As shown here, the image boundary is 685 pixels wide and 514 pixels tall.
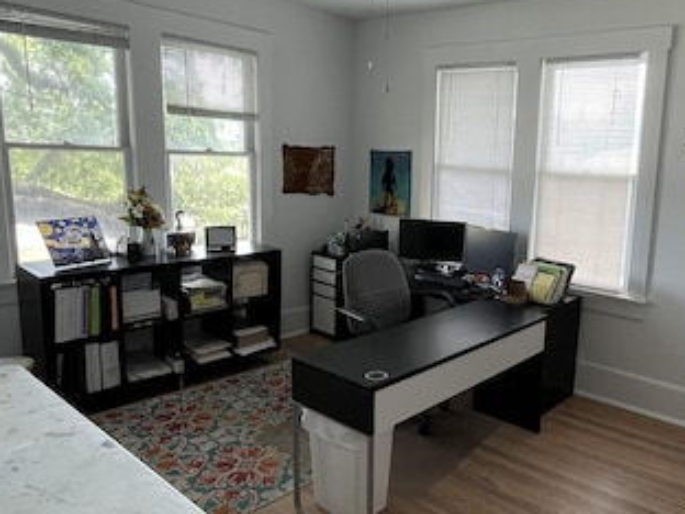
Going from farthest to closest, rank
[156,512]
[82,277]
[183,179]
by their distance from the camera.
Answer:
[183,179]
[82,277]
[156,512]

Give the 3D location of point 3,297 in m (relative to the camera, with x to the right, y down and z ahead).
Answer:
(-1.79, 0.23, 3.63)

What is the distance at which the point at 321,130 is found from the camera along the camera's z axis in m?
4.80

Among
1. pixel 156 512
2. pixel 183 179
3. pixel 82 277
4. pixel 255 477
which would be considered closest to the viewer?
pixel 156 512

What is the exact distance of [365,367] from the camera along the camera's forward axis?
7.56 feet

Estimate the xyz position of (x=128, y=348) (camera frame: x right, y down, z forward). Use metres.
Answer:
(-1.29, 0.59, 4.02)

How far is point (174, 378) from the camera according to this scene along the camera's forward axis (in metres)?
3.90

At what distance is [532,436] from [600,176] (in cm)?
166

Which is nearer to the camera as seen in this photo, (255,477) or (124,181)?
(255,477)

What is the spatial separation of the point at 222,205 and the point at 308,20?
1.57 m

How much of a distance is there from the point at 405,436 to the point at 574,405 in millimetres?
1168

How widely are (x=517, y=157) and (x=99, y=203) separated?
2.66 m

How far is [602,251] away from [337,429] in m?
2.12

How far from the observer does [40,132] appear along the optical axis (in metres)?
3.65

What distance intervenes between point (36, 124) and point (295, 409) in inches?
90.6

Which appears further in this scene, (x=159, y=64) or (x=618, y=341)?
(x=159, y=64)

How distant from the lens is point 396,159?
4637mm

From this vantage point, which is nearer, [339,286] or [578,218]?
[578,218]

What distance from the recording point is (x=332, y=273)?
4.60 m

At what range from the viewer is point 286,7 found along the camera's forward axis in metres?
4.42

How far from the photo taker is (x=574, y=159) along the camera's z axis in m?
3.47

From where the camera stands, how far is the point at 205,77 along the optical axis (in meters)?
4.20

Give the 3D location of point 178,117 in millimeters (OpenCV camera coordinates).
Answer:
(-1008, -919, 4116)
